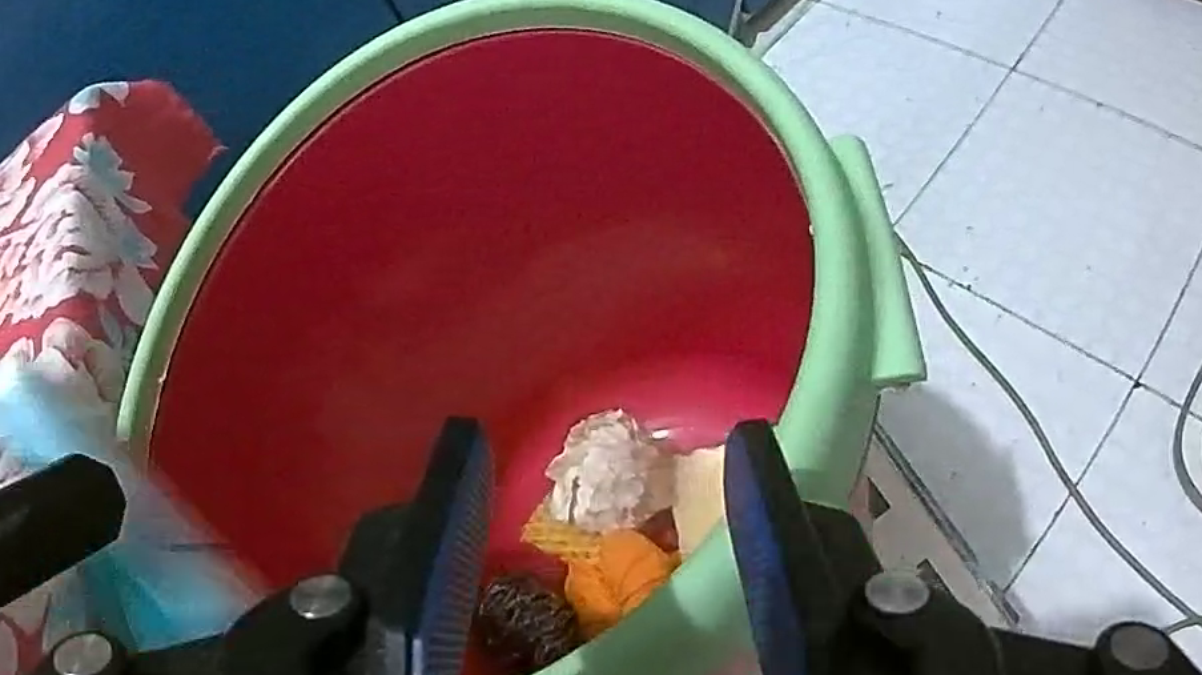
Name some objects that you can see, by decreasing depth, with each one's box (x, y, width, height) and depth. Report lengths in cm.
1. orange mesh object: [520, 503, 83, 58], 38.9 cm
2. brown pine cone: [475, 574, 107, 101], 35.8 cm
3. orange cloth: [564, 530, 115, 109], 35.7 cm

